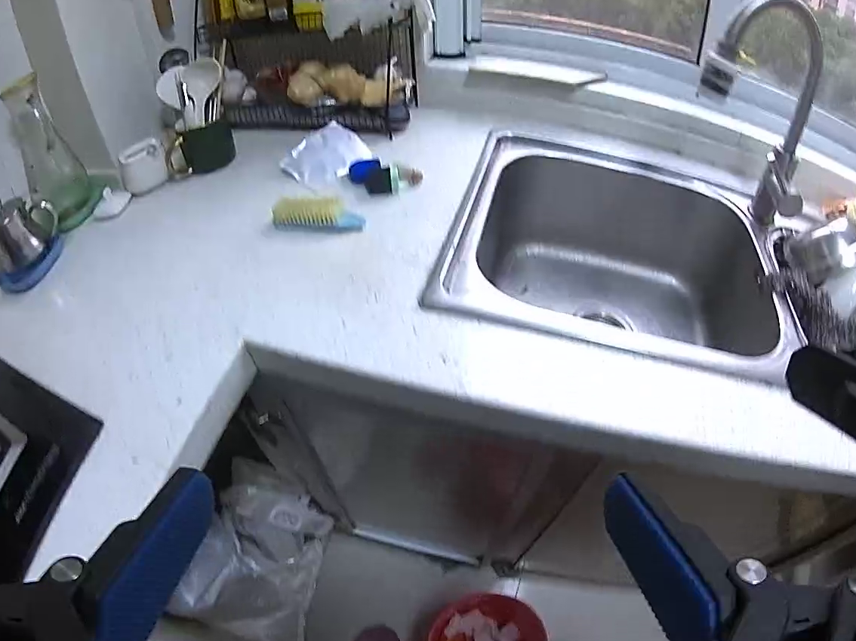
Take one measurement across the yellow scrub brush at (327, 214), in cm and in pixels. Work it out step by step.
Physical size ≈ 10.5 cm
Opposite edges: (272, 214), (358, 214)
Apparent size = 358 - 272 = 86 px
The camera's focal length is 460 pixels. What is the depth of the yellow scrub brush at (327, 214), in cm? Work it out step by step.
Depth = focal length × physical size / apparent size = 460 × 10.5 / 86 = 56.2 cm
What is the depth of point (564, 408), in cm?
37.3
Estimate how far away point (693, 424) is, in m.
0.350
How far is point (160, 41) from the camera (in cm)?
59.5
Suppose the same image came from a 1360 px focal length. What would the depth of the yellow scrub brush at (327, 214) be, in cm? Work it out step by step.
Depth = focal length × physical size / apparent size = 1360 × 10.5 / 86 = 166.0 cm
